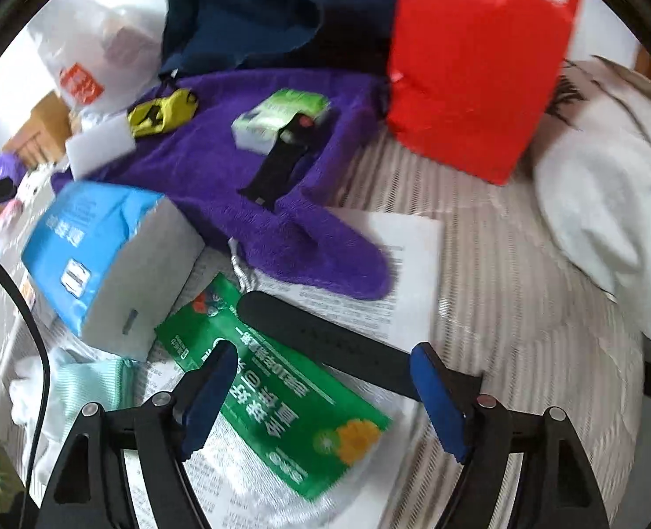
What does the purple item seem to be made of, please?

Soft, fluffy fabric

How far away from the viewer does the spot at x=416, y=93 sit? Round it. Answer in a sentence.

I'd say 16 centimetres.

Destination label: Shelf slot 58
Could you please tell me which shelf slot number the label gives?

Slot 58

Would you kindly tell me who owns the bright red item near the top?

I'm sorry, but the photo doesn't show who owns it.

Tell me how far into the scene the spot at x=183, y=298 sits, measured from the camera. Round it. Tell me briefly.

Somewhere near 15 centimetres.

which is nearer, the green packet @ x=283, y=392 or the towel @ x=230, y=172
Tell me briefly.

The green packet, I think.

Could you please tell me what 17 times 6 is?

102

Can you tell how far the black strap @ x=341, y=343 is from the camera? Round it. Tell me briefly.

Roughly 13 centimetres.

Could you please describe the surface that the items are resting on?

They are spread over a pale, ribbed fabric surface that looks like a mattress or bedding.

